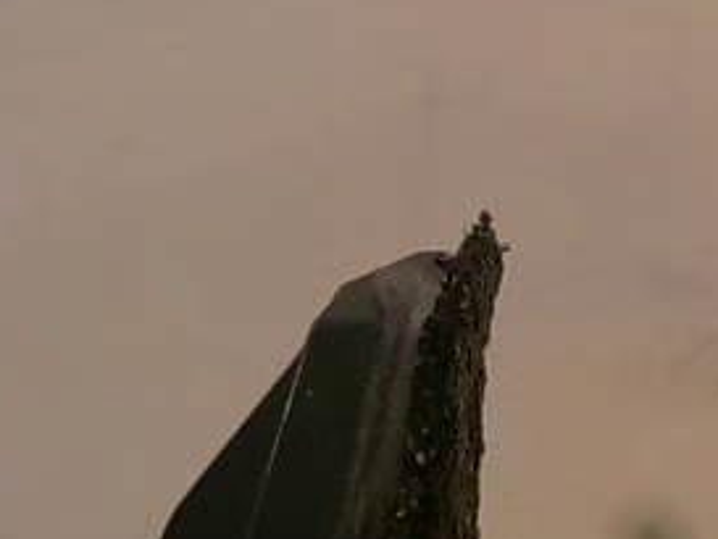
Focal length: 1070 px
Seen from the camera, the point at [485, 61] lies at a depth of 8.6 inches.
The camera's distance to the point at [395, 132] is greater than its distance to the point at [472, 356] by 4.7 inches.
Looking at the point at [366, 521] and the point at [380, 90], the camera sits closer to the point at [366, 521].
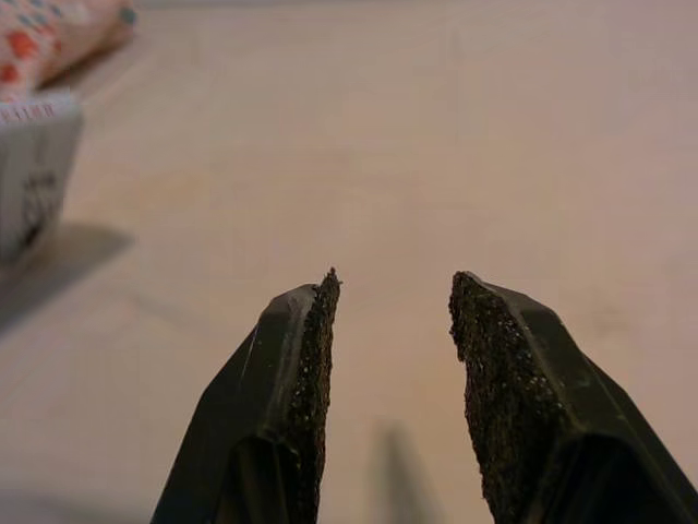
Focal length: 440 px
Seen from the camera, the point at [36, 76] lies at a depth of 18.5 inches.
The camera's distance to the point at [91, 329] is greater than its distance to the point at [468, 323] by 5.2 inches.
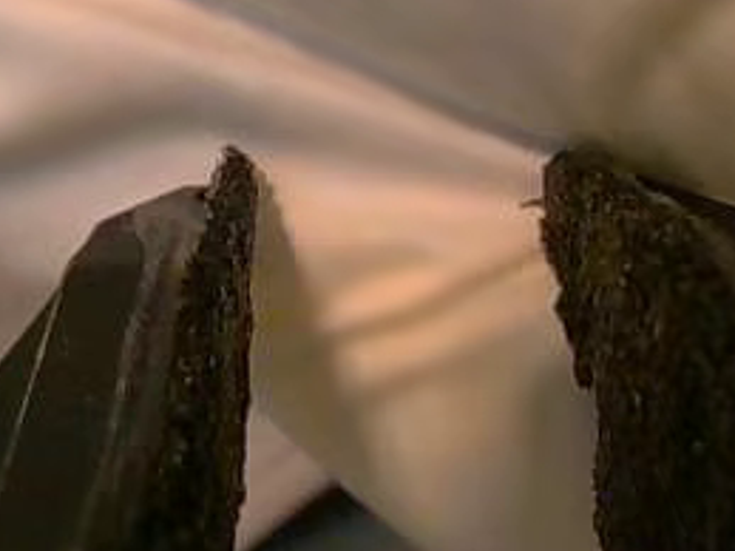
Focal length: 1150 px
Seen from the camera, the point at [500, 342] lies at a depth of 4.7 inches.
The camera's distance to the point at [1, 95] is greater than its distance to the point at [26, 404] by 1.7 inches.
